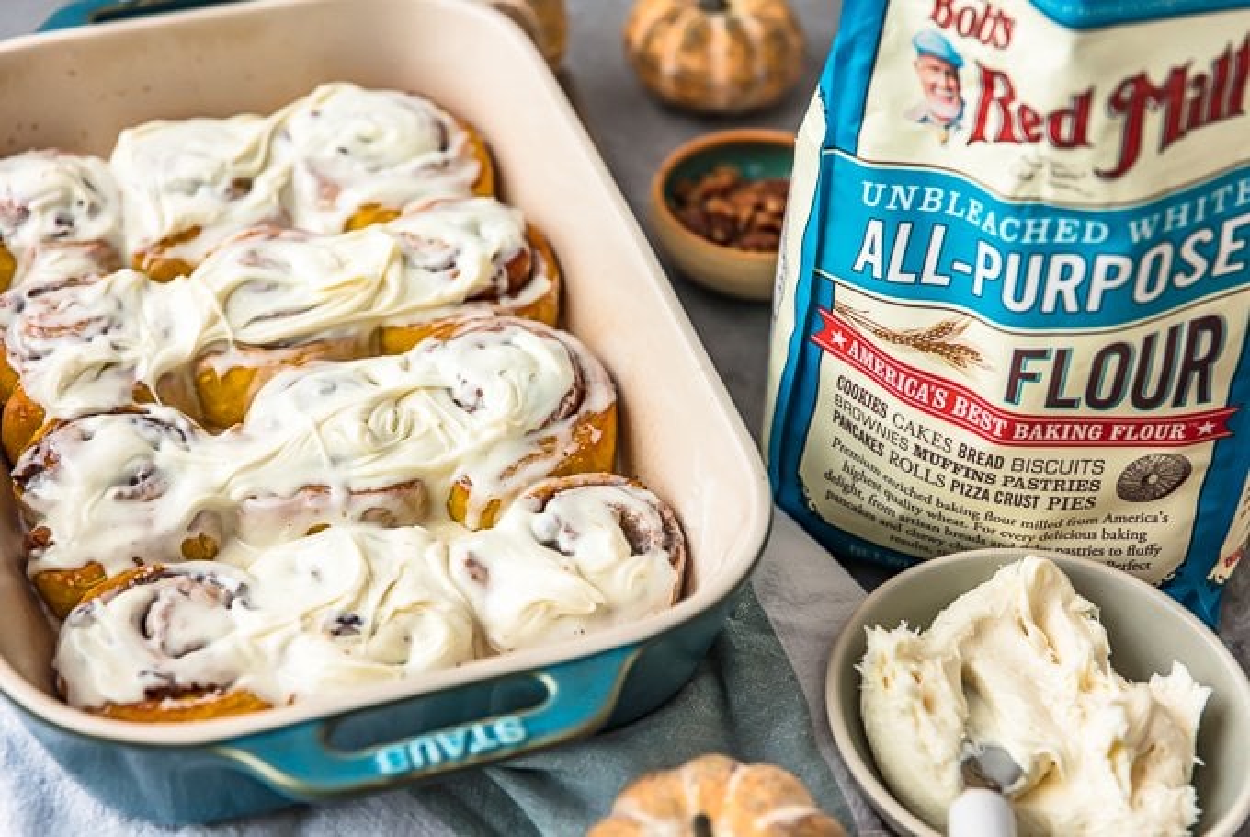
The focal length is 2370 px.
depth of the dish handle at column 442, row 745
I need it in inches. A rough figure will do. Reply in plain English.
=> Along the camera's viewing axis, the dish handle at column 442, row 745 is 30 inches out.
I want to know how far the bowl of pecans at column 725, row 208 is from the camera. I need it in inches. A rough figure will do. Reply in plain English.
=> The distance between the lens and the bowl of pecans at column 725, row 208 is 41 inches.
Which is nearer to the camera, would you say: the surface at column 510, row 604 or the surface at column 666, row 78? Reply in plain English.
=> The nearer to the camera, of the surface at column 510, row 604 and the surface at column 666, row 78, is the surface at column 510, row 604.
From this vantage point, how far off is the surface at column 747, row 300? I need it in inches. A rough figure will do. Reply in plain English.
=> The distance from the camera to the surface at column 747, row 300 is 41 inches.
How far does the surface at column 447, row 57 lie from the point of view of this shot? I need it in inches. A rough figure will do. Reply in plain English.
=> The depth of the surface at column 447, row 57 is 40 inches.
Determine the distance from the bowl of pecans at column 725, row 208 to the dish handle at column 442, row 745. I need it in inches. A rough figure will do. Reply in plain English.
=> The distance separating the bowl of pecans at column 725, row 208 and the dish handle at column 442, row 745 is roughly 14 inches.
